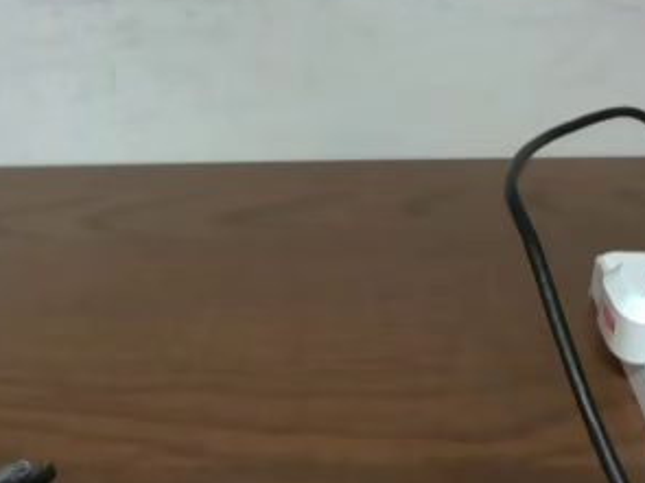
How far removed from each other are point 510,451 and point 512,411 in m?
0.025

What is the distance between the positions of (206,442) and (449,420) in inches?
4.58

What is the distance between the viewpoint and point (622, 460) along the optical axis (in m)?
0.300

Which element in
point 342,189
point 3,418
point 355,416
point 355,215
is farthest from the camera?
point 342,189

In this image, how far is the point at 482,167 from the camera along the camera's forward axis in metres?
0.586

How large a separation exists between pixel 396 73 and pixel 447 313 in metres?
0.244

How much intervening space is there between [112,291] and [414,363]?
210 millimetres

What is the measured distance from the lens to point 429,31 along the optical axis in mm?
558

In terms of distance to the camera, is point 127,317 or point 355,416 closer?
point 355,416

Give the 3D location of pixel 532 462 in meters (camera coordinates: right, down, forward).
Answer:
(0.094, 0.099, 0.305)

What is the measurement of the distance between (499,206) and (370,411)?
0.759 ft

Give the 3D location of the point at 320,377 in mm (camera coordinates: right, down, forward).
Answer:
(0, 71, 373)

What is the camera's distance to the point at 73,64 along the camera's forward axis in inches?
23.44

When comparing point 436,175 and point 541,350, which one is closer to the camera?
point 541,350

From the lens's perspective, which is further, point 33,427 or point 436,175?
point 436,175

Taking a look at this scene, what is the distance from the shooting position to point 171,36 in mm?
577

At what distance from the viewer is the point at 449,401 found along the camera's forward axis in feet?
1.138

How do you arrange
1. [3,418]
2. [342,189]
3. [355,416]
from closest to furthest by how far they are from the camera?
[355,416], [3,418], [342,189]

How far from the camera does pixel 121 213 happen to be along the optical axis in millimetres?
571

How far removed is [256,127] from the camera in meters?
0.608

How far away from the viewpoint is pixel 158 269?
487 mm

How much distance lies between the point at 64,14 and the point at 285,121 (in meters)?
0.187

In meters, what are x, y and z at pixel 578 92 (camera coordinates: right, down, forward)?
(0.210, -0.122, 0.569)
